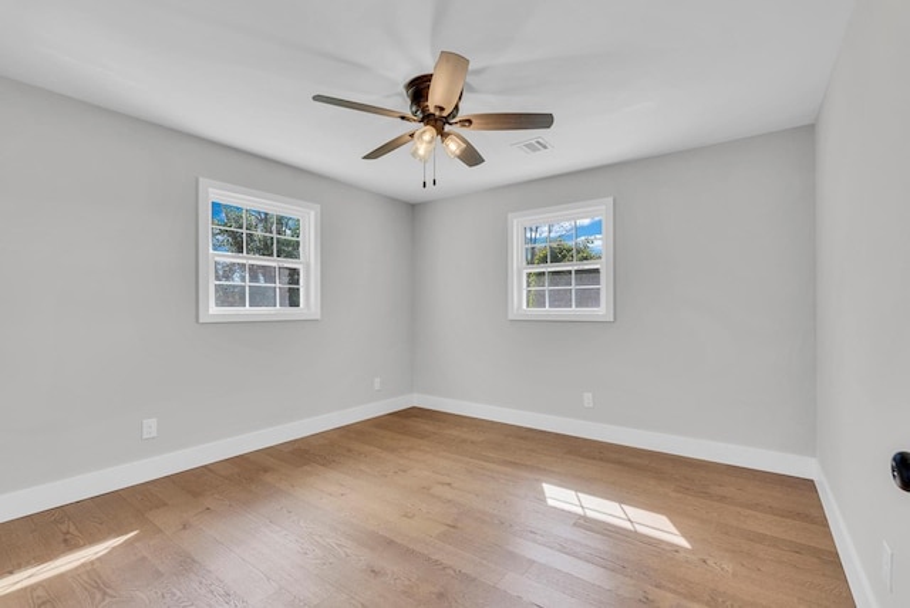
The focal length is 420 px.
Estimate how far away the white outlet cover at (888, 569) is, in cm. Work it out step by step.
Opposite edges: (887, 543), (887, 591)
Physical span ≈ 16.0 cm
Span in the image = 591 − 543 = 48 px
Depth = focal length × physical span / span in the image = 420 × 16.0 / 48 = 140.0 cm
